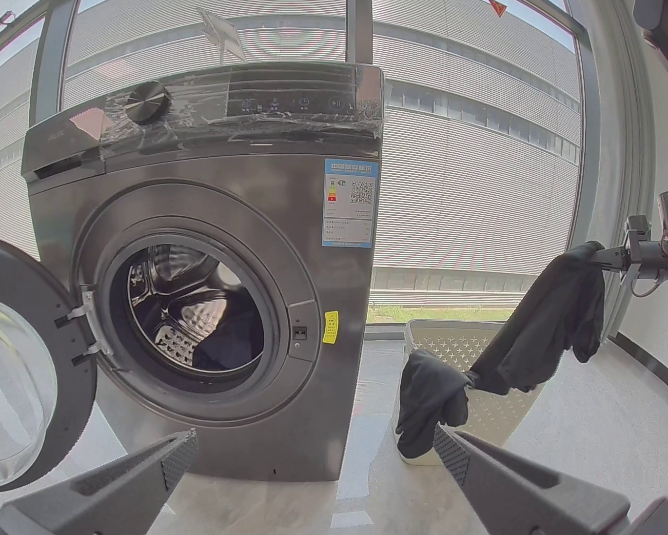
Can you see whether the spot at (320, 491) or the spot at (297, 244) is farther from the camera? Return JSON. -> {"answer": "spot at (320, 491)"}
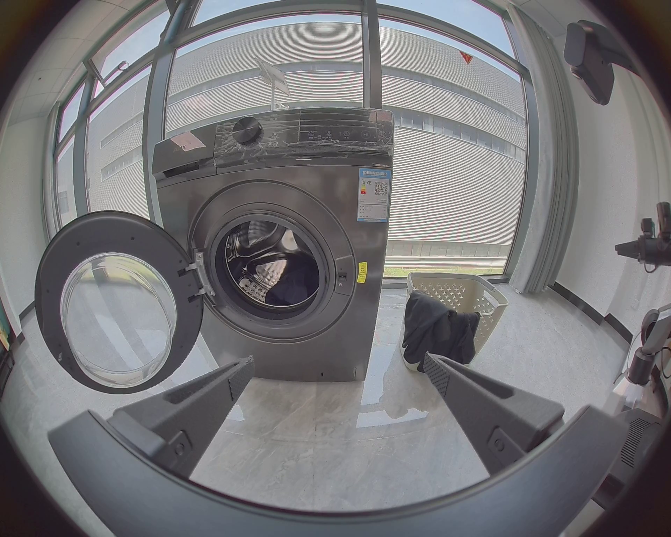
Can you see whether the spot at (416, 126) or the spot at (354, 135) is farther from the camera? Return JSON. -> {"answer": "spot at (416, 126)"}
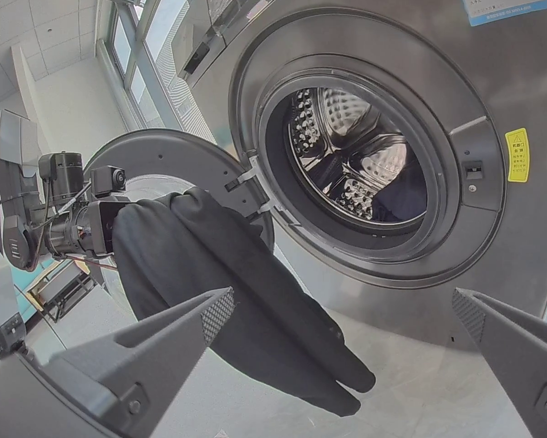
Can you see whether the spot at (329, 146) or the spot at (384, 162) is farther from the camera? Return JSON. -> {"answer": "spot at (329, 146)"}
